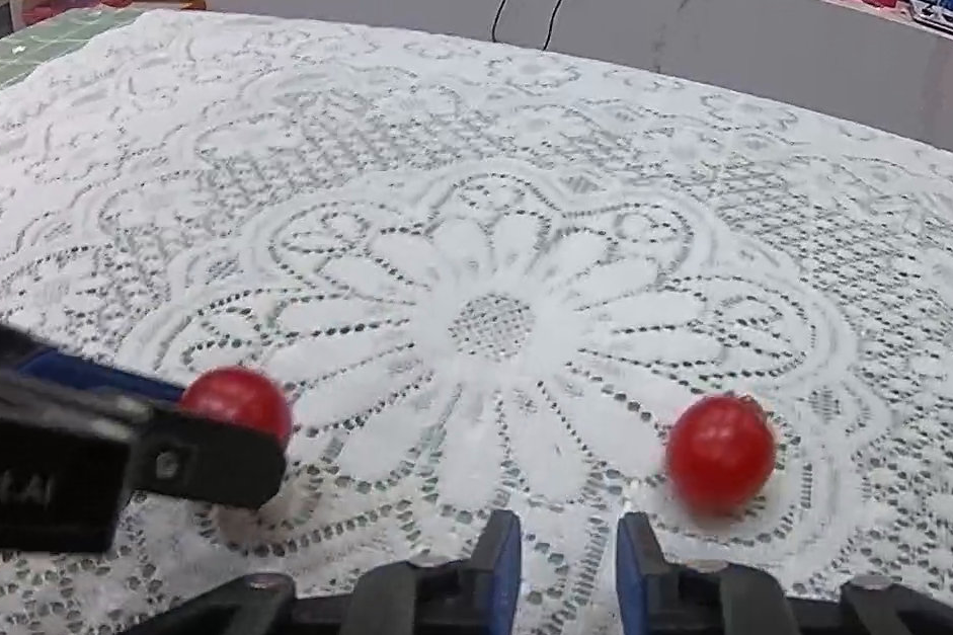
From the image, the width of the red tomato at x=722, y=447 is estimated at 3 cm.
